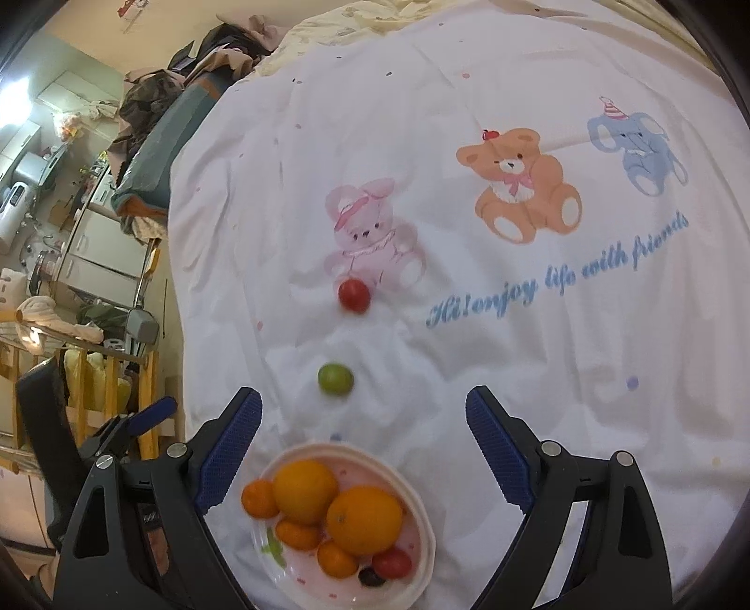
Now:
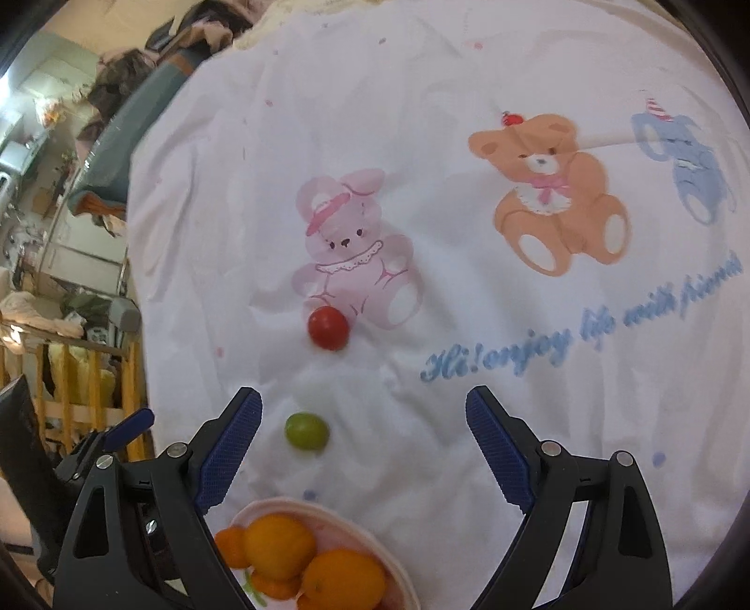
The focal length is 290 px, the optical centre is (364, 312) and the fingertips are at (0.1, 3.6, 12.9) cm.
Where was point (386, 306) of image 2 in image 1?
[398, 276]
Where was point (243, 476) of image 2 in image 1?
[275, 430]
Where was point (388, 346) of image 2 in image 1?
[401, 306]
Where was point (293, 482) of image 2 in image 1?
[321, 427]
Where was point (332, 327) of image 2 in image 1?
[357, 293]
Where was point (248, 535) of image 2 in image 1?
[276, 486]
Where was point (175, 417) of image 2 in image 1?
[213, 385]
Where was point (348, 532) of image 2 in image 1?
[369, 469]
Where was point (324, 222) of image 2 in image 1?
[349, 219]
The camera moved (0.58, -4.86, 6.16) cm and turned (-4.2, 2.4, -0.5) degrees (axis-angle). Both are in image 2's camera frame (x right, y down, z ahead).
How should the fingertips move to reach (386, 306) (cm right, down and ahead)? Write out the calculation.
Match in image 1: (398, 276)
Lens distortion: small
Corrected for the turn = (398, 276) rotated by (4.2, -2.4, 0.5) degrees = (386, 255)
Parallax in y = 255 - 306 = -51 px
Pixels from centre = 255 - 312 = -57 px
Depth = (focal length * move down - pixels from centre * move ahead) / parallax = (290 * (-4.86) - (-57) * 6.16) / (-51) = (-1409.4 - (-351.12)) / (-51) = -1058.28 / (-51) = 20.8 cm
Right of the camera = (x - centre x) * depth / focal length = (386 - 364) * 20.8 / 290 = 1.6 cm
Down from the camera = (y - centre y) * depth / focal length = (306 - 312) * 20.8 / 290 = -0.4 cm
Offset = (right, down, depth) - fingertips = (1.6, -0.4, 20.8) - (0.1, 3.6, 12.9) = (1.5, -4.0, 7.9) cm
If I closed now, would that point be between the fingertips? no
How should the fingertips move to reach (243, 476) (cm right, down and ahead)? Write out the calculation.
Match in image 1: (275, 430)
Lens distortion: too large to triangulate
Depth by eye: about 22.0 cm
Right of the camera: about -11.1 cm
Down from the camera: about 15.3 cm
Offset = (right, down, depth) - fingertips = (-11.1, 15.3, 22.0) - (0.1, 3.6, 12.9) = (-11.2, 11.7, 9.1) cm
If I closed now, would that point be between the fingertips? no
